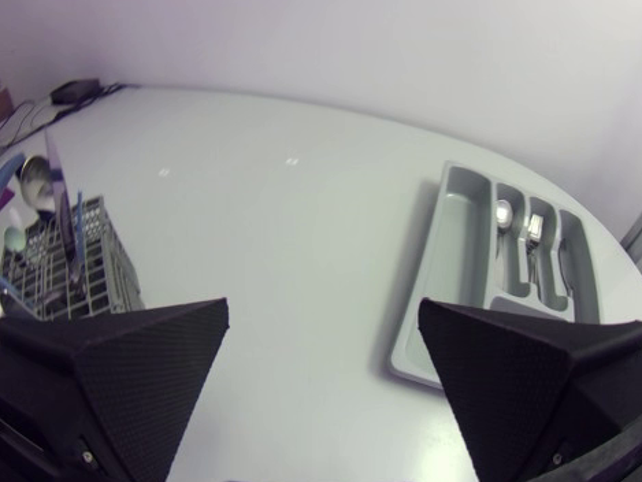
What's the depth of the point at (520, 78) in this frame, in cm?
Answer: The depth is 51.8 cm.
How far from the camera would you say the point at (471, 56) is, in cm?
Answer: Approximately 53.1 cm.
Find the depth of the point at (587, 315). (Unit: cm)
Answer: Looks like 30.1 cm.
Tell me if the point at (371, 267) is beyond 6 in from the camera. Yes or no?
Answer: Yes
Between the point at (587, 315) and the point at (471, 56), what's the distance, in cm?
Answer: ~55.6 cm
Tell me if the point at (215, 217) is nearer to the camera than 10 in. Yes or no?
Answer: No
